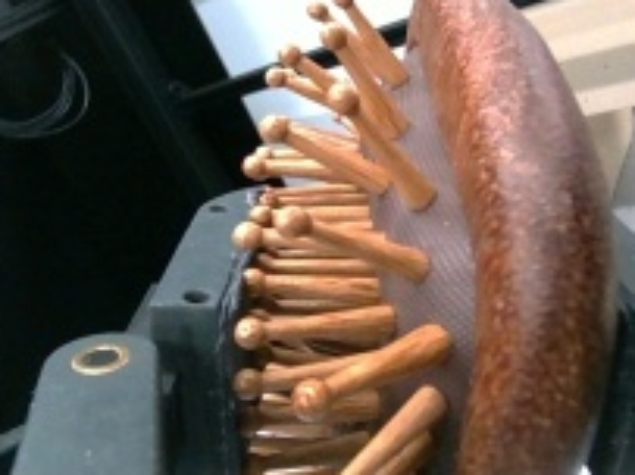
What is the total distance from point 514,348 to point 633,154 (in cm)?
193.5

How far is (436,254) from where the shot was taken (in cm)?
8.5

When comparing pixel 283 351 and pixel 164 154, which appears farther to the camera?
pixel 164 154

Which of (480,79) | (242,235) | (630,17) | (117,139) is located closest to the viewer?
(480,79)

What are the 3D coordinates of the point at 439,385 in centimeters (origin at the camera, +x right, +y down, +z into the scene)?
(1.5, 1.8, 8.2)

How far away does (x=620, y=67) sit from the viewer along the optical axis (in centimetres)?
132.0

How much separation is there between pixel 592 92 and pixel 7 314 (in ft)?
4.255

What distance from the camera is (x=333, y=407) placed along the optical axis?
0.082 m

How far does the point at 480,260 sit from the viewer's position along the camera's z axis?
72mm

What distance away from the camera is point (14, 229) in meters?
1.443

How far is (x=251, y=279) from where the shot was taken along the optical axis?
0.309 ft

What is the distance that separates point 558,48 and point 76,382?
1.444m

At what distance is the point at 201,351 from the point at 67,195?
153.3cm

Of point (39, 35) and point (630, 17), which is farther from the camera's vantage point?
point (39, 35)

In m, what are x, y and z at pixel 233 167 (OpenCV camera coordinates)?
(-0.204, -0.173, 1.659)

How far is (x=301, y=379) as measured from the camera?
8.7 cm

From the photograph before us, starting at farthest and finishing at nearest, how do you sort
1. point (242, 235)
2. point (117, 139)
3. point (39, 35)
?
point (117, 139) → point (39, 35) → point (242, 235)

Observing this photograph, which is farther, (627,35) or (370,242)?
(627,35)

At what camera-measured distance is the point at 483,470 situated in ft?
0.231

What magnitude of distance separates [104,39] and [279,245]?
1511mm

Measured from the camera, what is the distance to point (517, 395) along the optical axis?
67 millimetres

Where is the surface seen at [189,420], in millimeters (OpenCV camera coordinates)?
(-16, 23, 87)

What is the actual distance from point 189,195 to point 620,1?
1042 mm
